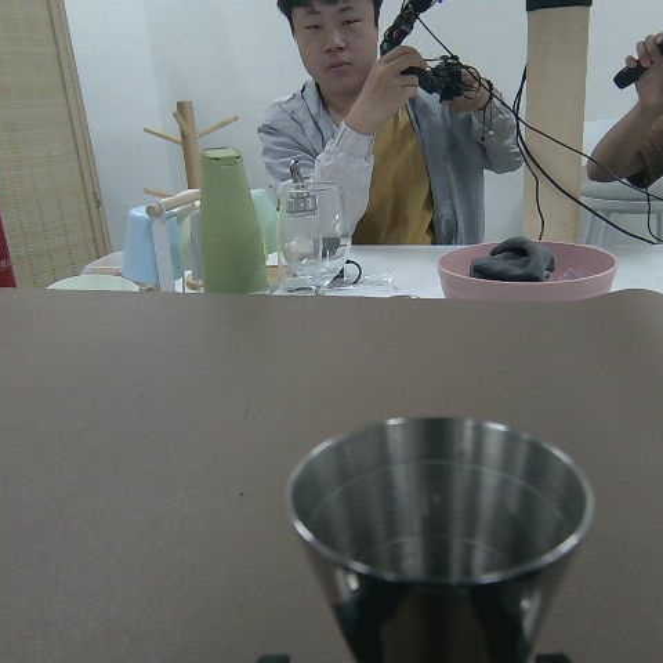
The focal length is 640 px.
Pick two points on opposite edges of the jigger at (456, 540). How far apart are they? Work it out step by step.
Real size ≈ 4.0 cm
Endpoints: (304, 540), (580, 540)
Size in pixels = 580 − 304 = 276 px
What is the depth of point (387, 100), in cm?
107.8
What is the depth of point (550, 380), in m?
0.41
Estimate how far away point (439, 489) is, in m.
0.12
